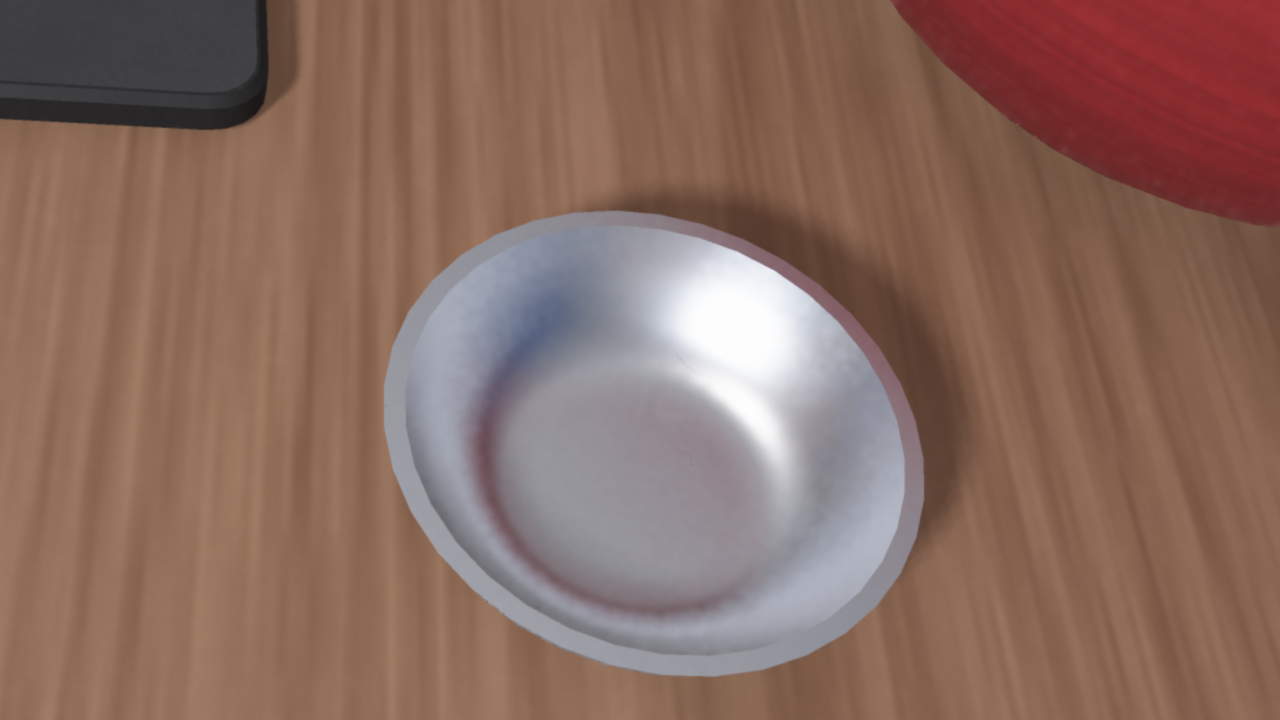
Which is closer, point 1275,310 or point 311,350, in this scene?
point 311,350

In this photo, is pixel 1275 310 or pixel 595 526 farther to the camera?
pixel 1275 310

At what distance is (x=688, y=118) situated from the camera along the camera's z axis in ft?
1.070

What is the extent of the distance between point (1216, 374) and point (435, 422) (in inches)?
5.66

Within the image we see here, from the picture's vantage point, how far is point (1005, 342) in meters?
0.312

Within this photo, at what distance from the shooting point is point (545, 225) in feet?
0.905

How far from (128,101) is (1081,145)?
15.5 centimetres

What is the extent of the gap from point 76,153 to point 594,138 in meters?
0.087

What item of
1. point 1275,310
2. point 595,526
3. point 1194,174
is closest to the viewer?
point 595,526

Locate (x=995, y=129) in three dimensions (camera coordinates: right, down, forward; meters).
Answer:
(0.067, -0.044, 0.344)

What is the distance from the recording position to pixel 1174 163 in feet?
0.943

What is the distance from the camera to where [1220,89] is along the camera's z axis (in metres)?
0.263

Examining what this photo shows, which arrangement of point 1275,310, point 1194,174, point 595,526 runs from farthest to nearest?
point 1275,310, point 1194,174, point 595,526

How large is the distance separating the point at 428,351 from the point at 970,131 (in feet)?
0.427

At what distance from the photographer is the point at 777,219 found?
317mm

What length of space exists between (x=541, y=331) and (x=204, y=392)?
51 millimetres

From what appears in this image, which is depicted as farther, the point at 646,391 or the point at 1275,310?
the point at 1275,310

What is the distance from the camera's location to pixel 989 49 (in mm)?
290

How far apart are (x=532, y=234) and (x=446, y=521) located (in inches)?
1.97

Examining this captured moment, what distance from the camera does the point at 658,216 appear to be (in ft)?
0.926

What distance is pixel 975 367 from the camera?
30.7cm

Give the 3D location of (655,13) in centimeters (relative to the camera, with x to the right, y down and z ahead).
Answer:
(0.3, -6.5, 34.1)

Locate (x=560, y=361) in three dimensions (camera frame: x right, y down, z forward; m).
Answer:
(-0.012, 0.000, 0.281)
